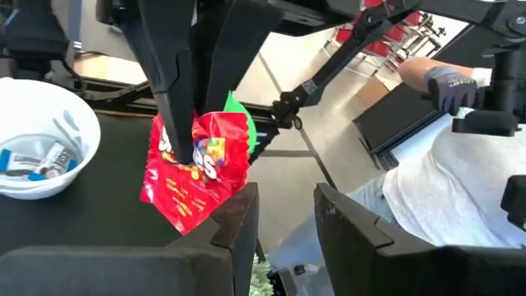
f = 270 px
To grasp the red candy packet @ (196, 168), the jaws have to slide left.
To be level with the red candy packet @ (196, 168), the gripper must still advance 0.019 meters.
